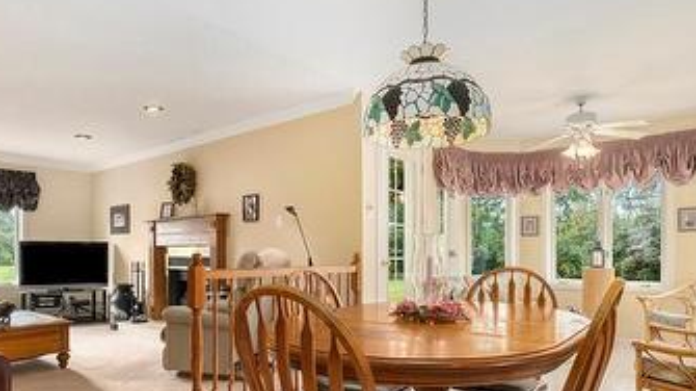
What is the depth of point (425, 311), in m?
2.012
